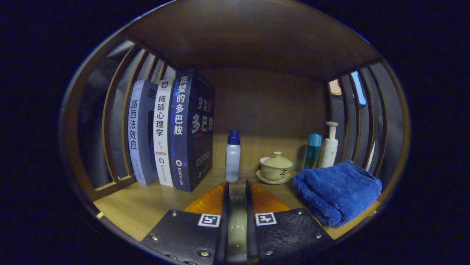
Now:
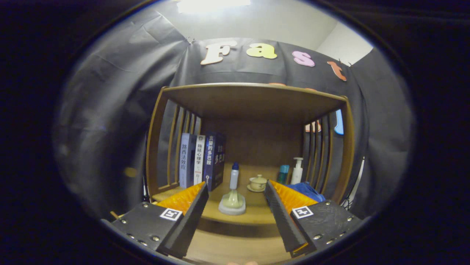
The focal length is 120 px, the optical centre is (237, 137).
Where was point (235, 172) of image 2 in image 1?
[235, 149]
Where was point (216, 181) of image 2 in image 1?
[200, 169]
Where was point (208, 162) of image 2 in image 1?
[178, 130]
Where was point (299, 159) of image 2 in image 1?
[333, 124]
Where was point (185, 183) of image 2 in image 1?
[143, 176]
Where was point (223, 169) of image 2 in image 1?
[211, 144]
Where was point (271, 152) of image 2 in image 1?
[289, 115]
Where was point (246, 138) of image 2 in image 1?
[247, 93]
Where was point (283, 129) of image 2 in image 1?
[301, 83]
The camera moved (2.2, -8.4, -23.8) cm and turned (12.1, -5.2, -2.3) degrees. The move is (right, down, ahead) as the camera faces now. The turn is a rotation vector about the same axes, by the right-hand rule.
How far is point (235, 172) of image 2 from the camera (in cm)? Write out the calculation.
In image 1: (235, 149)
Lens distortion: too large to triangulate
Depth ≈ 47.7 cm
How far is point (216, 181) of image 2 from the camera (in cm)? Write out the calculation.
In image 1: (200, 169)
Lens distortion: too large to triangulate
Depth ≈ 47.8 cm
